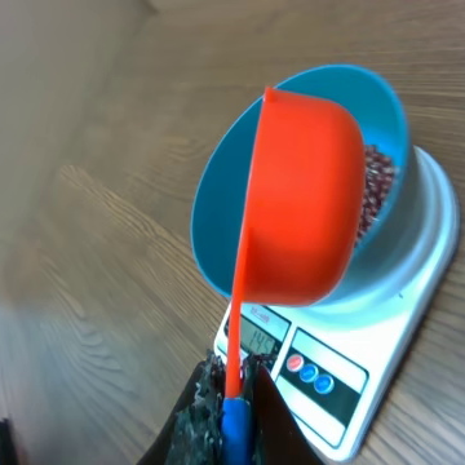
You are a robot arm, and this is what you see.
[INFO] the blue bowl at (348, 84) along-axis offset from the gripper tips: 22.6 centimetres
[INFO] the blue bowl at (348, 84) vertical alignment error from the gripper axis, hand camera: Up by 4.3 centimetres
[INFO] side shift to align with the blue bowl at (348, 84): Right by 6.9 centimetres
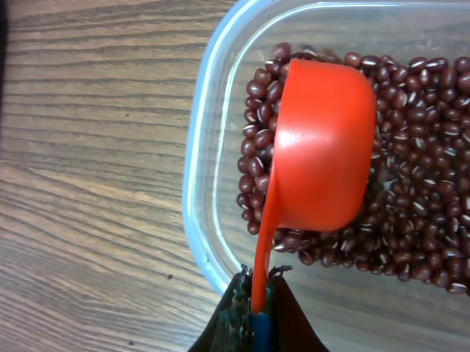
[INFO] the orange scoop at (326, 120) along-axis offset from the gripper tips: 1.9 centimetres
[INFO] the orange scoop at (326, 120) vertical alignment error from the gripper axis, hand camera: Up by 4.7 centimetres
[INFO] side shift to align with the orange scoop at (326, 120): Right by 1.7 centimetres
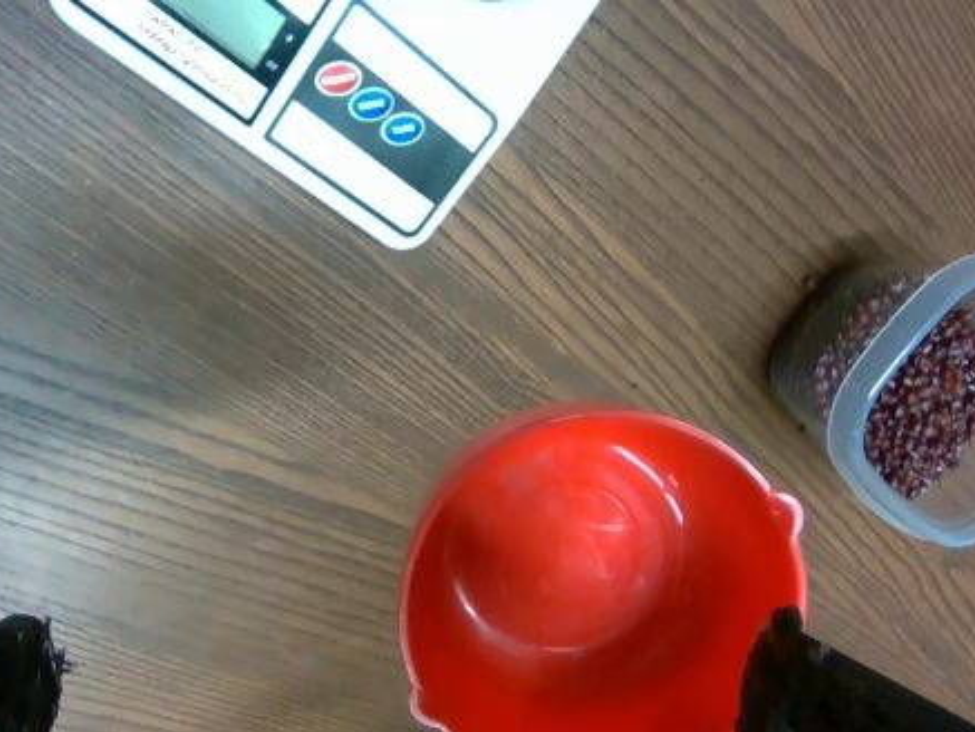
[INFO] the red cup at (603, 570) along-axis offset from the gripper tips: 3.4 centimetres
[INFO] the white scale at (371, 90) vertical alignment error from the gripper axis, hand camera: Up by 5.9 centimetres
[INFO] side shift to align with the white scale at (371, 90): Left by 1.3 centimetres
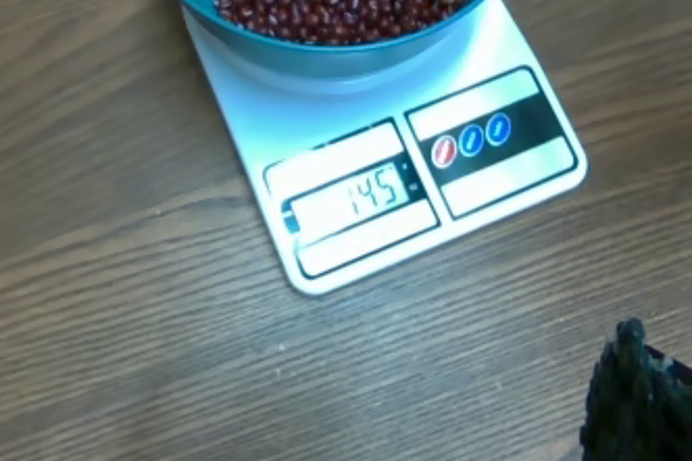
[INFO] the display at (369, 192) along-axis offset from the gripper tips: 20.0 centimetres
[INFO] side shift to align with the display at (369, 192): Right by 4.1 centimetres
